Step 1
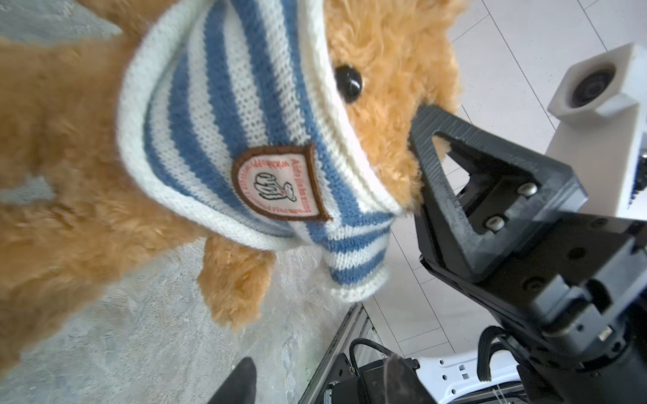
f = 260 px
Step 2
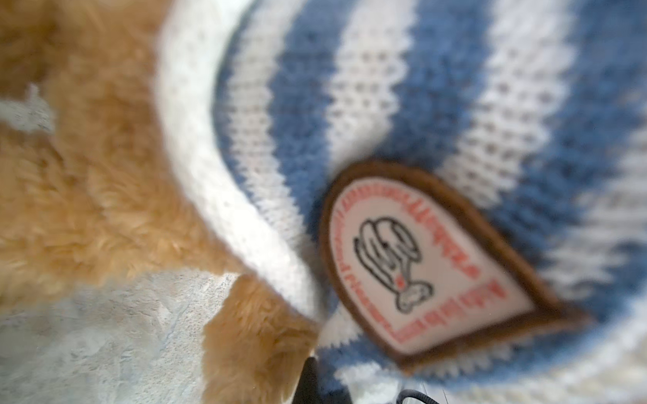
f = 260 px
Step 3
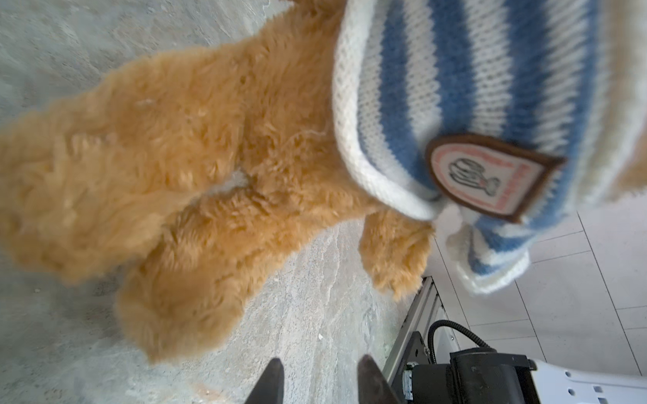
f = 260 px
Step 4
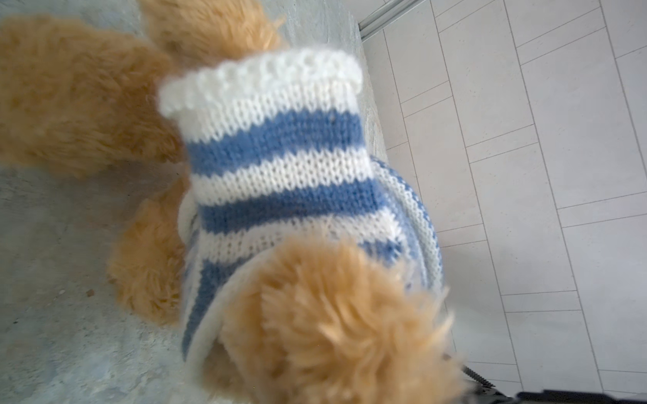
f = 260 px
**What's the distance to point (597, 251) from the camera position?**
20.5 inches.

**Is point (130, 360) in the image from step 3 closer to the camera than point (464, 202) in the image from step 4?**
Yes.

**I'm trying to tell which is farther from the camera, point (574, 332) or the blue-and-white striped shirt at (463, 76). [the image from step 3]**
Point (574, 332).

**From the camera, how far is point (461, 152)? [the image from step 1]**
5.2 inches.

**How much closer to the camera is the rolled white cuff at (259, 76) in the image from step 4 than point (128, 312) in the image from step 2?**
3.7 inches.

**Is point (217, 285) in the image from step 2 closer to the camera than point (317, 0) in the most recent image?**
Yes.

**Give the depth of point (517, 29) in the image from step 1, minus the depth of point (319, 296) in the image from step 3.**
11.2 inches.

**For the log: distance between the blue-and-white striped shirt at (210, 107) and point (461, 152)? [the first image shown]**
4.5 inches.

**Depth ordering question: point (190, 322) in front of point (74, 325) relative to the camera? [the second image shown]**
No.

